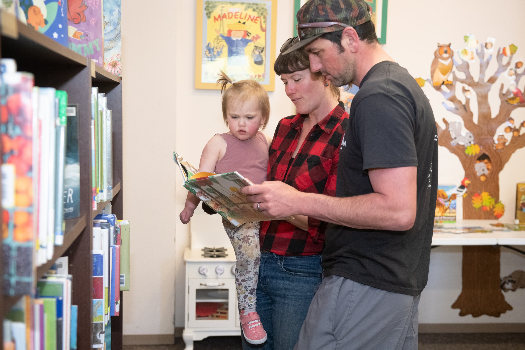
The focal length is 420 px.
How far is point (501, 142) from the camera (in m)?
3.332
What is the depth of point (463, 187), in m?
3.332
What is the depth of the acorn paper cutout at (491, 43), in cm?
328.9
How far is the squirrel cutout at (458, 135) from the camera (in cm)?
331.4
